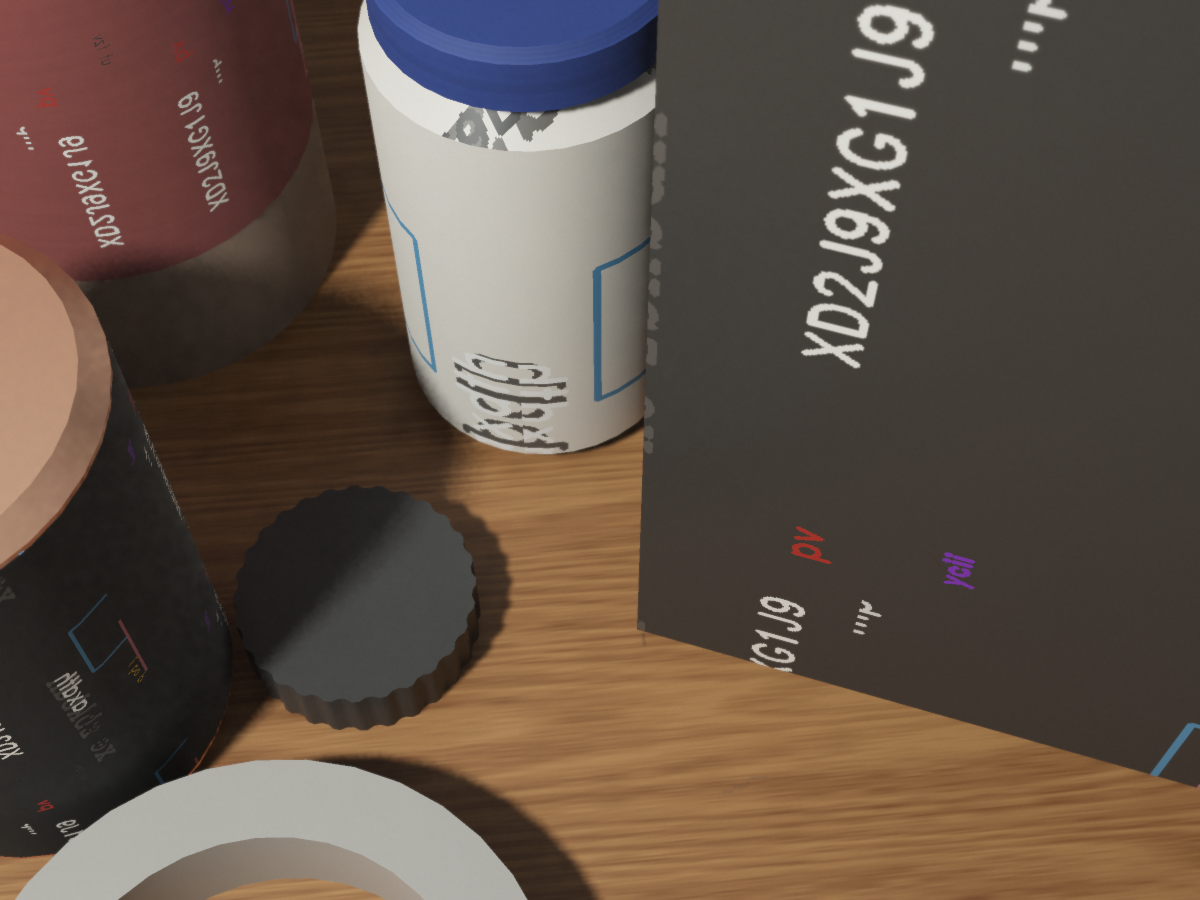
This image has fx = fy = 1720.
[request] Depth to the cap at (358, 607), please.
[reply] Approximately 0.347m
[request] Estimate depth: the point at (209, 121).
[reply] Approximately 0.336m
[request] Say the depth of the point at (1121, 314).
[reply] Approximately 0.231m
